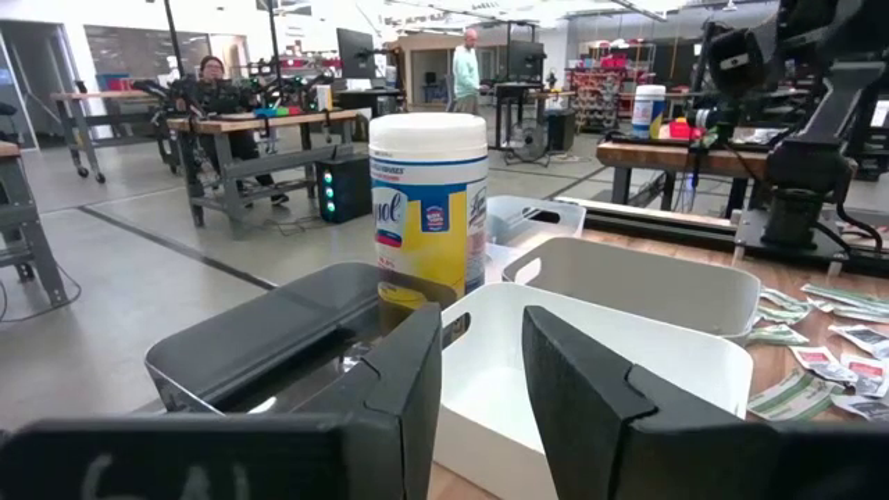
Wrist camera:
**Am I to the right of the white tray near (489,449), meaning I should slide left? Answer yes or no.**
No

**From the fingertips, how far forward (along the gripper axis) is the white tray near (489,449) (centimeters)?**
Approximately 11.2cm

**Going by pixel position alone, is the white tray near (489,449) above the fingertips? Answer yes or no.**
No

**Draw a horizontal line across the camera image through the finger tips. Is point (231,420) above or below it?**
Below

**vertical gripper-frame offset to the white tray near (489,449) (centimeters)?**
14.2cm down

